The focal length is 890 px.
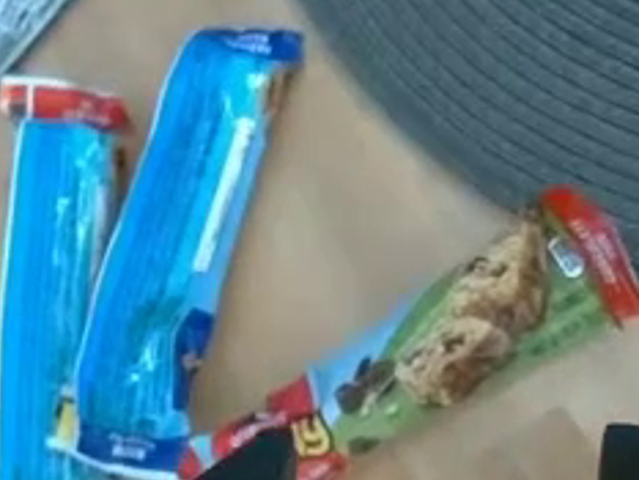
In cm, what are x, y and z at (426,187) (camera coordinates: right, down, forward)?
(3.0, -1.4, 24.7)

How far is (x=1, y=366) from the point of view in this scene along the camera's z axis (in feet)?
0.824

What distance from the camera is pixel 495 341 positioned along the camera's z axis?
21.3 centimetres

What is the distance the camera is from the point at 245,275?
0.263 m

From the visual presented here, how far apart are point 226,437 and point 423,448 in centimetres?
5.2

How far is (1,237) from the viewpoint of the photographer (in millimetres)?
297

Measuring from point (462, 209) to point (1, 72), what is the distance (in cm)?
15.9

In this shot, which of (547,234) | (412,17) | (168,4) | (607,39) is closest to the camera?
(547,234)

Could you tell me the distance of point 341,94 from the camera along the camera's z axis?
0.858ft

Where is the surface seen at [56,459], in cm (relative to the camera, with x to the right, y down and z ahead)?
(-7.3, 6.2, 25.1)

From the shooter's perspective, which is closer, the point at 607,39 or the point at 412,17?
the point at 607,39

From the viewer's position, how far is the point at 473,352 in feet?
0.698

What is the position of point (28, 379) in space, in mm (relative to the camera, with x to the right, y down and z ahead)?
(-80, 39, 250)

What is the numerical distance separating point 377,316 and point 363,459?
3.9 centimetres

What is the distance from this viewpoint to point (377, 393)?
0.214 meters

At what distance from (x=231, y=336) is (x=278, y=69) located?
0.077 metres

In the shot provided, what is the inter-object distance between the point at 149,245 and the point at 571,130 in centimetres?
11.6

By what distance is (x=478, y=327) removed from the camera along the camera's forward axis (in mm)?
213

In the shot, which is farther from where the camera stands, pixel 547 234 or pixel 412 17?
pixel 412 17

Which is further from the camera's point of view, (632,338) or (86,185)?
(86,185)

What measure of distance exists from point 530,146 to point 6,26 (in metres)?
0.167

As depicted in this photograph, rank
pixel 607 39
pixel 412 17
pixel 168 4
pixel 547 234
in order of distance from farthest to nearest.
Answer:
pixel 168 4, pixel 412 17, pixel 607 39, pixel 547 234

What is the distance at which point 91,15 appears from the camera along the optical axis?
299 mm
